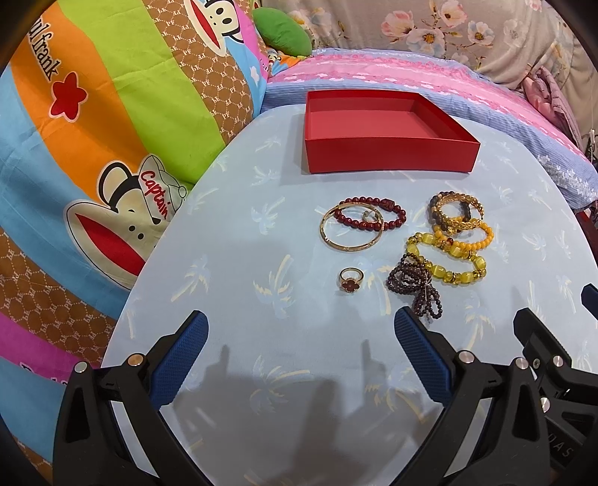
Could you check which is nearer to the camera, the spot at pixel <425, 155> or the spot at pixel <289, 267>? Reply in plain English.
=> Weighing the spot at pixel <425, 155> against the spot at pixel <289, 267> for camera distance, the nearer is the spot at pixel <289, 267>.
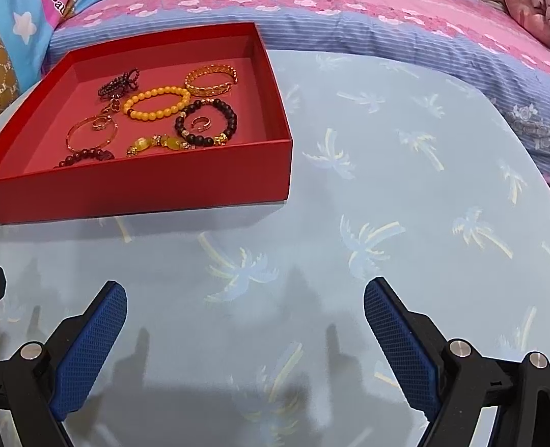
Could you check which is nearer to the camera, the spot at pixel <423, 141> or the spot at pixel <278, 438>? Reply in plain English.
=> Weighing the spot at pixel <423, 141> against the spot at pixel <278, 438> for camera distance, the nearer is the spot at pixel <278, 438>.
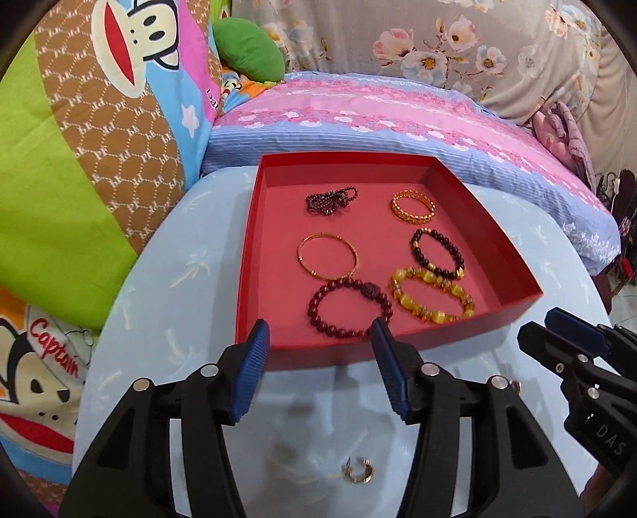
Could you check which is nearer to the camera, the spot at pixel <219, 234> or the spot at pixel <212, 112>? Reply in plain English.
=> Weighing the spot at pixel <219, 234> against the spot at pixel <212, 112> for camera distance, the nearer is the spot at pixel <219, 234>.
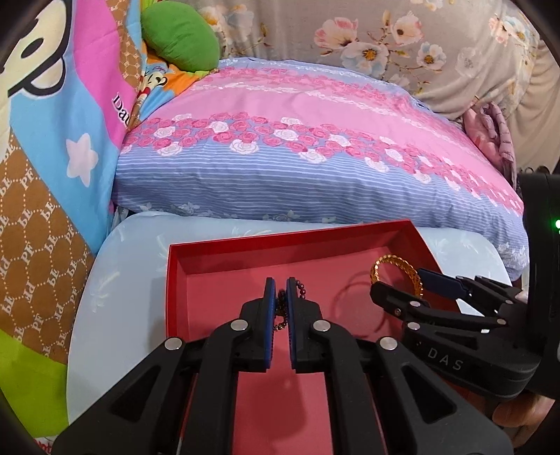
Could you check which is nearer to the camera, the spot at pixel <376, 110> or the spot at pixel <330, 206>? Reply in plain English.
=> Weighing the spot at pixel <376, 110> against the spot at pixel <330, 206> for camera distance, the nearer is the spot at pixel <330, 206>.
